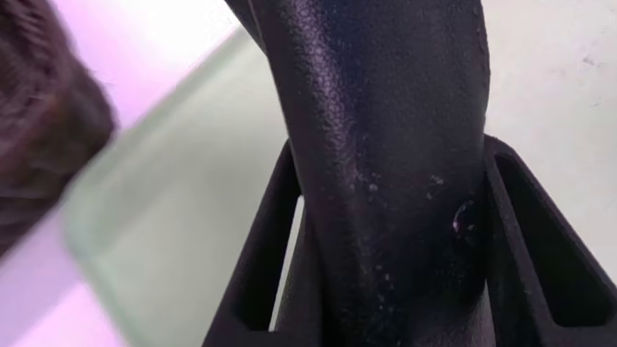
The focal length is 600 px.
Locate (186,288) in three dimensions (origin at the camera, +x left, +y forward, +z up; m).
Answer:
(0.065, 0.326, -0.062)

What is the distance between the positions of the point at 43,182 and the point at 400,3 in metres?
0.29

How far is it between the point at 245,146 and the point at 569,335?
278mm

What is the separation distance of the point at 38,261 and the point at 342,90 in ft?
1.11

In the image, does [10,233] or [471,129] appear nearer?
[471,129]

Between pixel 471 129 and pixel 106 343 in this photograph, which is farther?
pixel 106 343

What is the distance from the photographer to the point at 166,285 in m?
0.33

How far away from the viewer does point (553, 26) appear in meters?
0.30

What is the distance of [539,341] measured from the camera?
71 mm

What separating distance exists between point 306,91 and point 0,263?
0.35 m

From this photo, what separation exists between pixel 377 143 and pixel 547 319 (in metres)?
0.03

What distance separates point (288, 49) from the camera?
0.247 ft

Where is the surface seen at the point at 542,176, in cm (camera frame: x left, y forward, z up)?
(-11.4, 28.2, -0.2)

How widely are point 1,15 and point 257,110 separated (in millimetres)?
190

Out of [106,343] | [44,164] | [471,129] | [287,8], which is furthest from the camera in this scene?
[106,343]

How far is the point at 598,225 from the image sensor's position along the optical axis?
0.879ft

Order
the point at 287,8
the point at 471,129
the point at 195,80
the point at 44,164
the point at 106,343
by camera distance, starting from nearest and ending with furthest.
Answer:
the point at 287,8, the point at 471,129, the point at 44,164, the point at 106,343, the point at 195,80

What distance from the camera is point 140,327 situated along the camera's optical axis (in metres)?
0.33

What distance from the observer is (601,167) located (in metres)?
0.27

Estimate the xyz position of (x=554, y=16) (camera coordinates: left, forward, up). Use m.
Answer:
(-0.129, 0.302, 0.083)

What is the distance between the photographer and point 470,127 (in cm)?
9.5

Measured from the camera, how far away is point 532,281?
79mm

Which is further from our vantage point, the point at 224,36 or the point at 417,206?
the point at 224,36
